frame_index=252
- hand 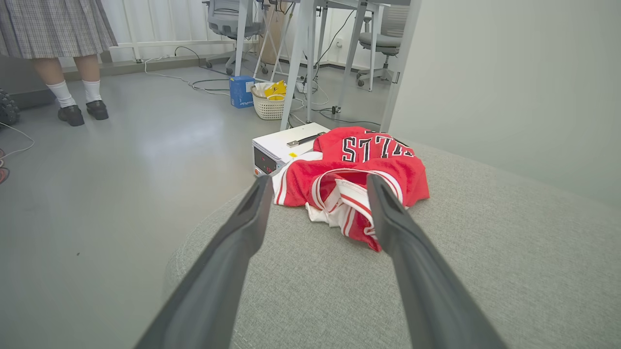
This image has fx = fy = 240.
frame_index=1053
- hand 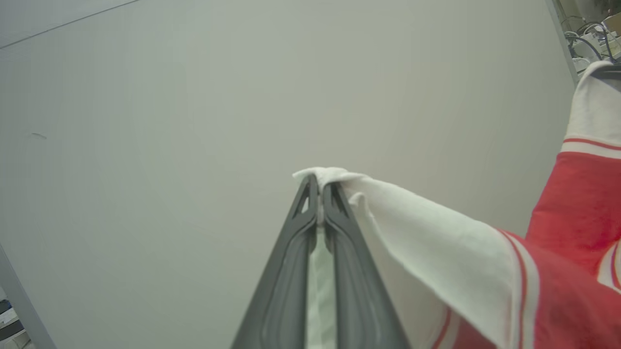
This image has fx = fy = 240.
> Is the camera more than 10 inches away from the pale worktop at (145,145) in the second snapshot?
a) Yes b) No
a
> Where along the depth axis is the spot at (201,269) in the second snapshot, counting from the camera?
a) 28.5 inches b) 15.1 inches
b
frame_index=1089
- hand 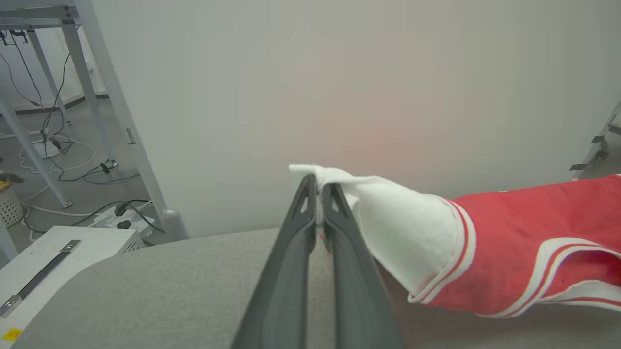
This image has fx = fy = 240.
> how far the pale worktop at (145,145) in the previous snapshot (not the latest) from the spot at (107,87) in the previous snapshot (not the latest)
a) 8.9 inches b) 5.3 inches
b
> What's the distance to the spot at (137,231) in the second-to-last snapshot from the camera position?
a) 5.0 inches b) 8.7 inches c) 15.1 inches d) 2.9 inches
c
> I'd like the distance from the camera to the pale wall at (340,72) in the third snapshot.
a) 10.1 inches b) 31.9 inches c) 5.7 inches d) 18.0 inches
d
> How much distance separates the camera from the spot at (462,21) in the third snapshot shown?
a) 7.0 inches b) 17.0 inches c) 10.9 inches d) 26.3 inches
b
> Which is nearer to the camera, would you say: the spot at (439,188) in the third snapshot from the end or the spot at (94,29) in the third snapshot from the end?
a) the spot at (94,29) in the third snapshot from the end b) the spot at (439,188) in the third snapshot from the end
b
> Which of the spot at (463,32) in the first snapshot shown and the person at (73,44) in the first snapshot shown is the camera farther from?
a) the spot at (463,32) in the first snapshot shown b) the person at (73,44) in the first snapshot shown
b
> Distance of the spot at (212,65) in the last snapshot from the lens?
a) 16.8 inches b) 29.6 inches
a
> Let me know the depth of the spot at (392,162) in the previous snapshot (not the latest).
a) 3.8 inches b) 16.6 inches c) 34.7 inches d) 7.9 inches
b
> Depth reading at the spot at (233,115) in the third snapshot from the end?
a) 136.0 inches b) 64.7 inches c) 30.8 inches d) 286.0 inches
b
